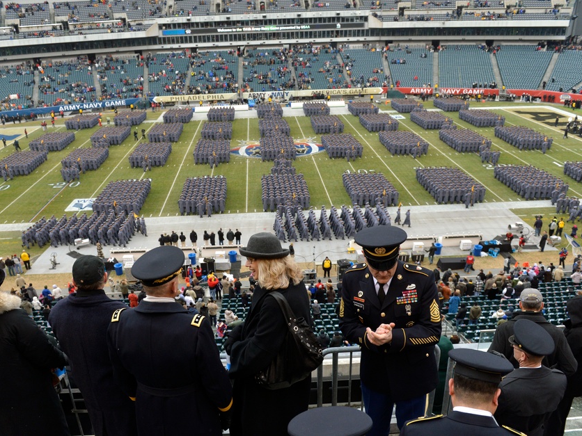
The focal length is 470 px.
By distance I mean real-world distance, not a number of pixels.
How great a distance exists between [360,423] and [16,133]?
52.4 m

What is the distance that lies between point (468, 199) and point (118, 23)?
63055 mm

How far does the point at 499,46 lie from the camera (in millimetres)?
67564

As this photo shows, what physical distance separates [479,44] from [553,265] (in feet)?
195

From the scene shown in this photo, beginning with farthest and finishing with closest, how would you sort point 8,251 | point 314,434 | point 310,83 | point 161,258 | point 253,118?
point 310,83
point 253,118
point 8,251
point 161,258
point 314,434

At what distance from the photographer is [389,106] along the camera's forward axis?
54928mm

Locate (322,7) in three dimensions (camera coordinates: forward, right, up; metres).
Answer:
(71.50, 4.78, 32.06)

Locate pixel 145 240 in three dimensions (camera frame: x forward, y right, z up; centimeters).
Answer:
(2331, -739, -113)

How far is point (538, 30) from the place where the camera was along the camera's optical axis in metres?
65.6

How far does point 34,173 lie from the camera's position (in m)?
33.7

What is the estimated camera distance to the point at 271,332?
3.78m

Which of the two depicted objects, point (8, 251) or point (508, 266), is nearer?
point (508, 266)

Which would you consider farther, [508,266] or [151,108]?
[151,108]

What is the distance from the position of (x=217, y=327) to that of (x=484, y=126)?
37521 millimetres

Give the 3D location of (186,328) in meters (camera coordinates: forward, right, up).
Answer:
(3.67, -0.83, -0.88)

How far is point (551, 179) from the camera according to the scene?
1087 inches

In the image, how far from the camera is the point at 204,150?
115 feet

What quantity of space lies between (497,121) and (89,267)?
44.4 meters

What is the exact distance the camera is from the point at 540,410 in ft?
14.0

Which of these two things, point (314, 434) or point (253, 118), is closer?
point (314, 434)

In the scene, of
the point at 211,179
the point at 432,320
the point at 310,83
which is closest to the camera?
the point at 432,320

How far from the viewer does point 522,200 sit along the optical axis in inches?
1075

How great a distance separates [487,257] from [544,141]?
1956 cm
